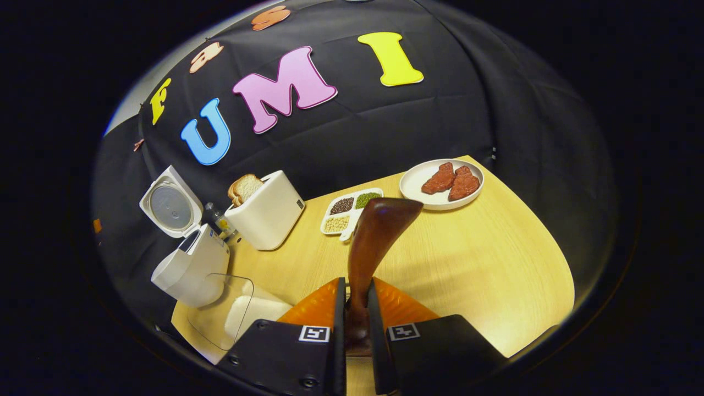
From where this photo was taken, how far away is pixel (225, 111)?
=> 50.9 centimeters
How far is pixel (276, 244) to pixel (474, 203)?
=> 48.7 centimeters
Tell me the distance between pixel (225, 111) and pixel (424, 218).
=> 85.6 centimeters
